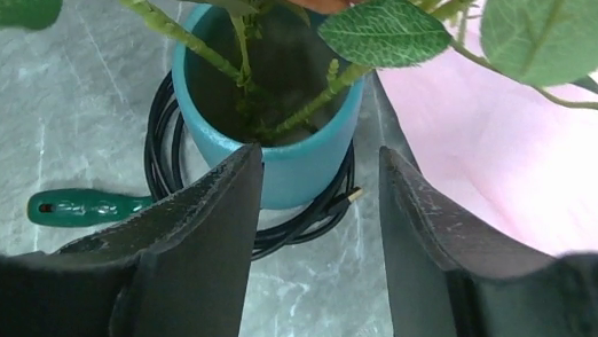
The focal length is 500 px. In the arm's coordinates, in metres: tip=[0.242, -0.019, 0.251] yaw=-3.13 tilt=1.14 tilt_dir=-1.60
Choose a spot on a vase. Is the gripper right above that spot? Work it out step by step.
Vase: at (315, 153)
Spot straight below the gripper: (303, 193)
Error right in the picture ≈ 0.000 m
Error up in the picture ≈ 0.006 m
Picture right, in the arm's axes = (cos(yaw), sin(yaw)) = (cos(-3.13), sin(-3.13)) = (-1.000, -0.012)
Picture up, in the arm's axes = (-sin(yaw), cos(yaw)) = (0.012, -1.000)
Move = error right × picture right + error up × picture up = 0.000 × (-1.000, -0.012) + 0.006 × (0.012, -1.000) = (0.000, -0.006) m
Goal = tip + move = (0.242, -0.019) + (0.000, -0.006) = (0.242, -0.025) m
Distance to move = √(0.000² + (-0.006)²) = 0.006 m
Lined up (within 0.02 m)? 0.006 < 0.02, so yes
